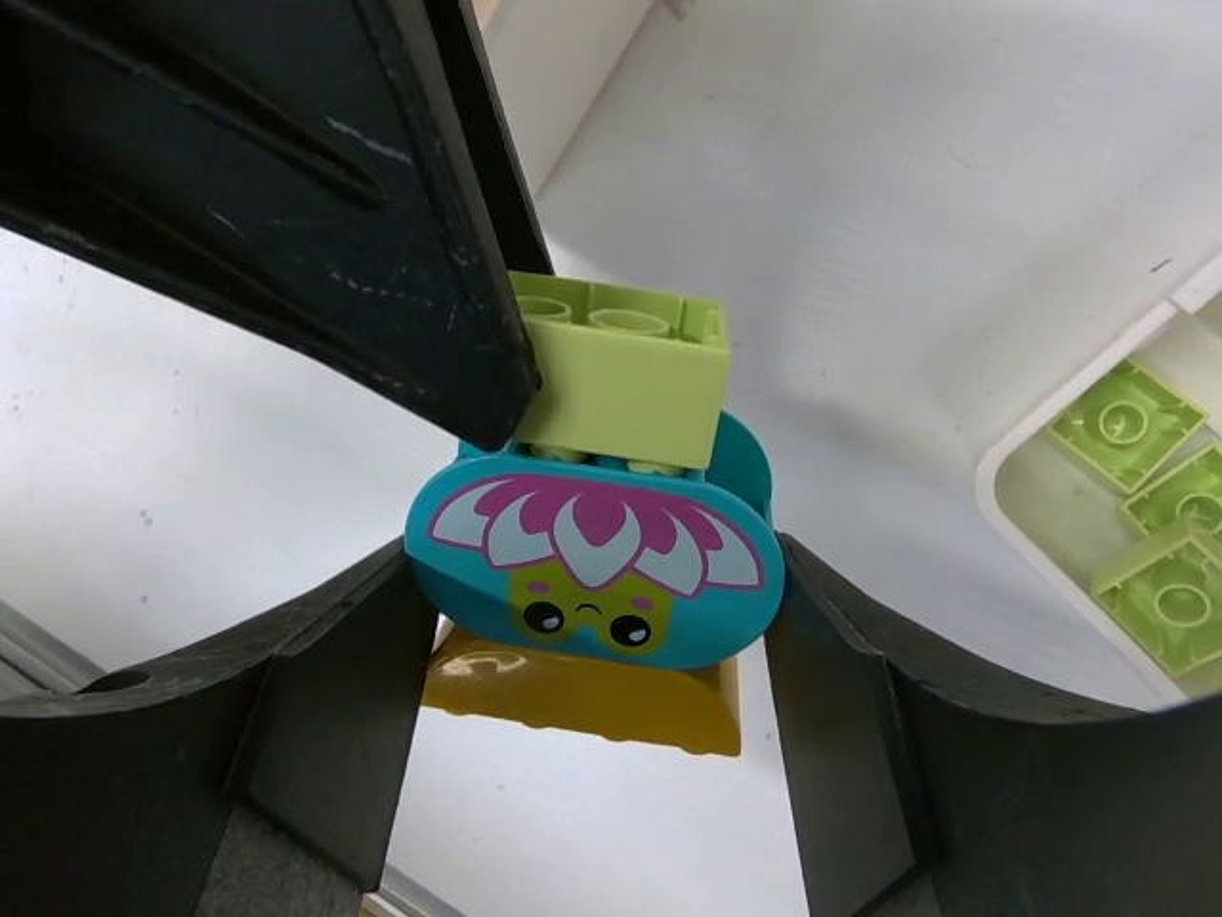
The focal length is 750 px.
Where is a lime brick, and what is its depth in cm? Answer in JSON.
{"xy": [621, 365], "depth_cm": 10.8}
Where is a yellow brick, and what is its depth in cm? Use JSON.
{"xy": [594, 698], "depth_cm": 13.5}
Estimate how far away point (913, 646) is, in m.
0.09
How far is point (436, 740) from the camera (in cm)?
32.1
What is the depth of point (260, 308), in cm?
9.6
